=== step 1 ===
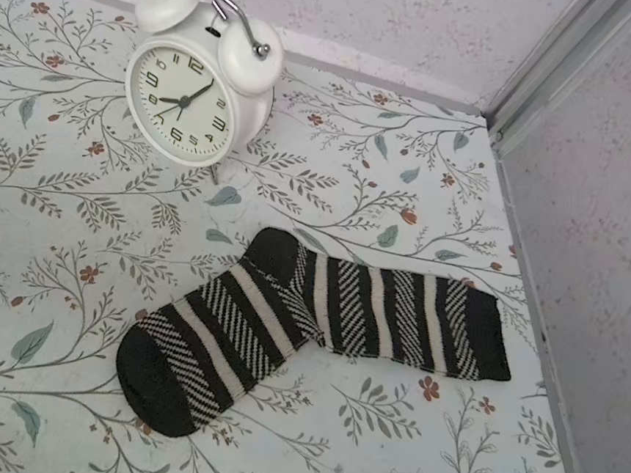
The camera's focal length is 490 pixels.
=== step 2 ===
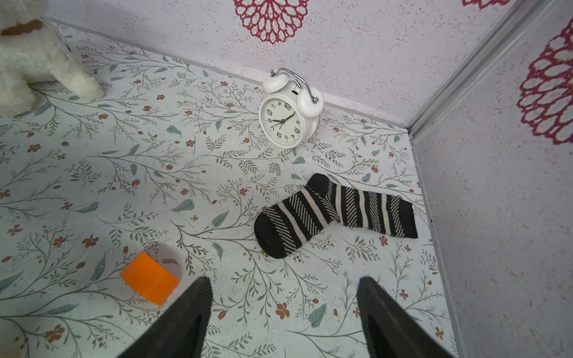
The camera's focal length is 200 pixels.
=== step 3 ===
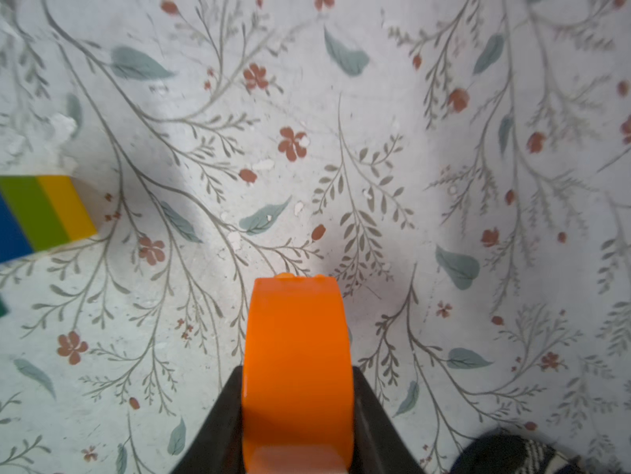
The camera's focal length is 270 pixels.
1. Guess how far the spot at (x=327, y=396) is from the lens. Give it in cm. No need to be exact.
around 8 cm
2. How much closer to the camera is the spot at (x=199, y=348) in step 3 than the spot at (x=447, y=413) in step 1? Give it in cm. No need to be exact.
24 cm
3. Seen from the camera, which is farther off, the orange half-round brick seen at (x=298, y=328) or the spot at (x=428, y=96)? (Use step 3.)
the spot at (x=428, y=96)
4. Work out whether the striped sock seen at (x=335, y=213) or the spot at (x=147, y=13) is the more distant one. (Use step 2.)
the spot at (x=147, y=13)
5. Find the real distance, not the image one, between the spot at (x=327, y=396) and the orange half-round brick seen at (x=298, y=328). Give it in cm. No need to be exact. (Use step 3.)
around 2 cm
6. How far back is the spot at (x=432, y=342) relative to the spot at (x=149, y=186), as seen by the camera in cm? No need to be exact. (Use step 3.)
around 4 cm
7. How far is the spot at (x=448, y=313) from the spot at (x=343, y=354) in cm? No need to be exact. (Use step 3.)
around 12 cm
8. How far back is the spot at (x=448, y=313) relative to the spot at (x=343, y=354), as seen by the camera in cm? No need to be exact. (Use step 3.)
around 9 cm
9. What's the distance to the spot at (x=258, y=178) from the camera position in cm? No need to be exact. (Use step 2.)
around 38 cm
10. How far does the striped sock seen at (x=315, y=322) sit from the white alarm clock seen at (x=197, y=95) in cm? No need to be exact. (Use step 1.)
around 18 cm
